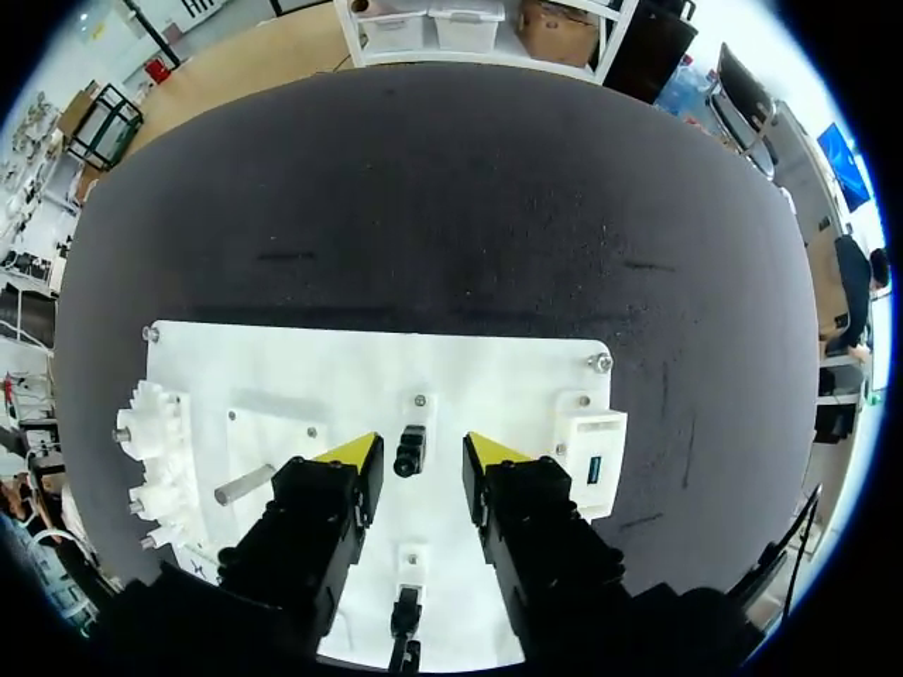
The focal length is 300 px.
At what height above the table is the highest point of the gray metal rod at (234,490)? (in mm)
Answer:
57
